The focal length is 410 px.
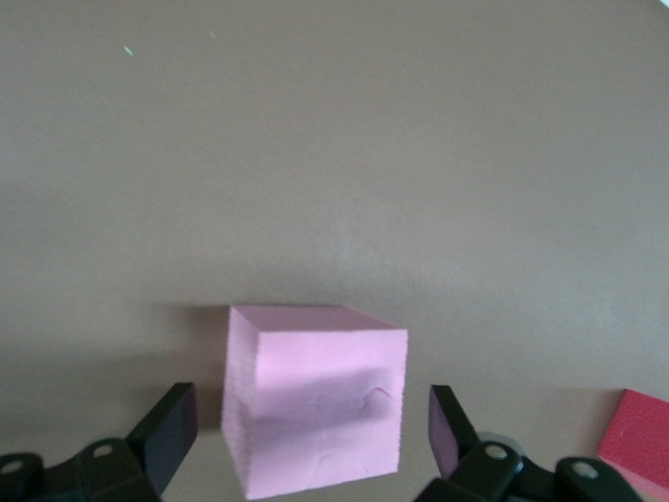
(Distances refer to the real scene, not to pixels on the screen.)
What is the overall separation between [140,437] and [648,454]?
0.340m

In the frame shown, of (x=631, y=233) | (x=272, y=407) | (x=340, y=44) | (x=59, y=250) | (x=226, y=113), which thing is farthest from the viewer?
(x=631, y=233)

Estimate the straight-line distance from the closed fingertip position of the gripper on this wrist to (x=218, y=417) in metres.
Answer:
0.056

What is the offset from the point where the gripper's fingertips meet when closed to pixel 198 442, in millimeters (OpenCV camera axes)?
(-55, 25, 24)

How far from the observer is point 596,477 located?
0.093m

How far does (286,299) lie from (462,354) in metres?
0.120

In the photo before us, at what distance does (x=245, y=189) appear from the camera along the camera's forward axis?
19.2 cm

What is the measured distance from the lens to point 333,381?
0.152 m

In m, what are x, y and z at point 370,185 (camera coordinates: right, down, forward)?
(0.018, -0.038, 0.220)

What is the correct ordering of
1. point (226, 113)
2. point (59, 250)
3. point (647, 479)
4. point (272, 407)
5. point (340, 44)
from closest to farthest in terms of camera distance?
1. point (272, 407)
2. point (59, 250)
3. point (226, 113)
4. point (340, 44)
5. point (647, 479)

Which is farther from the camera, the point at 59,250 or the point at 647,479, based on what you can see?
the point at 647,479

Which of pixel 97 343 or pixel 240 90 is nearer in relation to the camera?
pixel 97 343

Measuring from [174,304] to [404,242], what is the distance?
0.411 feet

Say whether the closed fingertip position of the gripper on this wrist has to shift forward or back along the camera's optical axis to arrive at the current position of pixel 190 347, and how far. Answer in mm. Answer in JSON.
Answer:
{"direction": "forward", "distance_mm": 21}

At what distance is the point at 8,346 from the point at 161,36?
142 millimetres

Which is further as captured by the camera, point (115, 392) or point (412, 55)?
point (412, 55)

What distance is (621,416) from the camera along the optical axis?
1.024ft

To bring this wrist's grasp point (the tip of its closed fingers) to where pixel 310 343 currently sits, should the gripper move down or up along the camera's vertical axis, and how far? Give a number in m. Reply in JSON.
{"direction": "up", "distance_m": 0.030}

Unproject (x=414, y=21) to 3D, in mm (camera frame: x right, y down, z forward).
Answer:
(43, -133, 228)

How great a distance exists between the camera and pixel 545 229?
0.912 feet

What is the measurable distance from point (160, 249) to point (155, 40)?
9.1 cm

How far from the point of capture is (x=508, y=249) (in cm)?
26.4

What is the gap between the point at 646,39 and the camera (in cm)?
31.7

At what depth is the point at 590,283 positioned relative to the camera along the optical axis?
0.300 m

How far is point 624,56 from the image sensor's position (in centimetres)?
30.7

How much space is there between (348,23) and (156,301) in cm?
16.9

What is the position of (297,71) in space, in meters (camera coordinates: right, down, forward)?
(-0.020, -0.091, 0.201)
